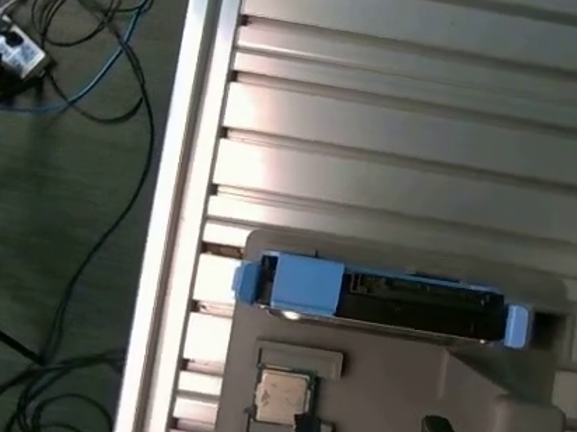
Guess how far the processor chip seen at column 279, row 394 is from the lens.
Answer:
Roughly 34.9 centimeters
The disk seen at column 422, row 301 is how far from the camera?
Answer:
Roughly 21.6 centimeters
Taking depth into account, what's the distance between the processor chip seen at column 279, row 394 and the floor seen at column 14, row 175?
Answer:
Roughly 109.7 centimeters
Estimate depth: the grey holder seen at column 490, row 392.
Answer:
Roughly 24.1 centimeters
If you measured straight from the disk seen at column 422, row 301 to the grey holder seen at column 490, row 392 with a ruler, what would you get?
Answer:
Roughly 6.5 centimeters
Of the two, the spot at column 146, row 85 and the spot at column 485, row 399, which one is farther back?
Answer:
The spot at column 146, row 85
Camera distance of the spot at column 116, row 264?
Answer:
Roughly 122.4 centimeters
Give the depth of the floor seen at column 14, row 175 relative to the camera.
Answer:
Roughly 125.4 centimeters
